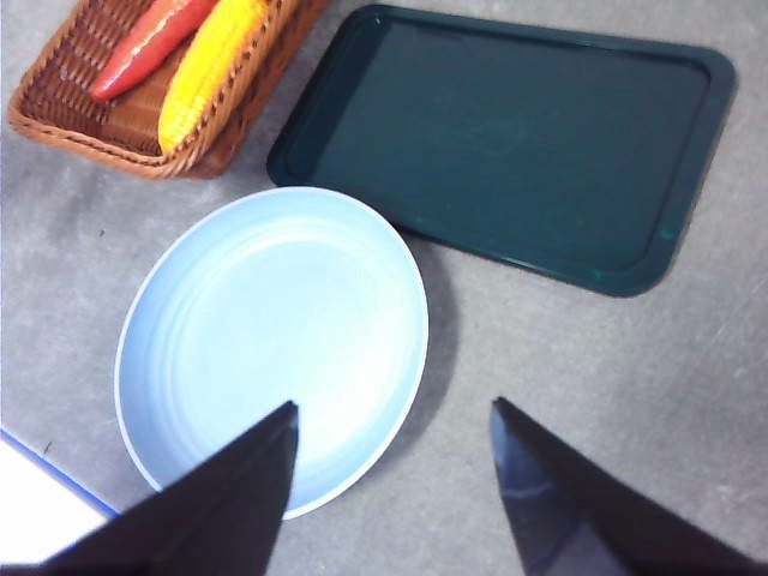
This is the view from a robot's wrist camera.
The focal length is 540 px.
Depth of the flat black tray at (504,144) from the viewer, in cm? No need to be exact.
Maybe 33 cm.
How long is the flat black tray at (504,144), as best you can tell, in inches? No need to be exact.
It comes to about 11 in.
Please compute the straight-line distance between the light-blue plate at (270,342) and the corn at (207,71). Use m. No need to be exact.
0.18 m or so.
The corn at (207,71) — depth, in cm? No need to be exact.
I'd say 35 cm.
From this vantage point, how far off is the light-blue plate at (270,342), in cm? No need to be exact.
34 cm, roughly.
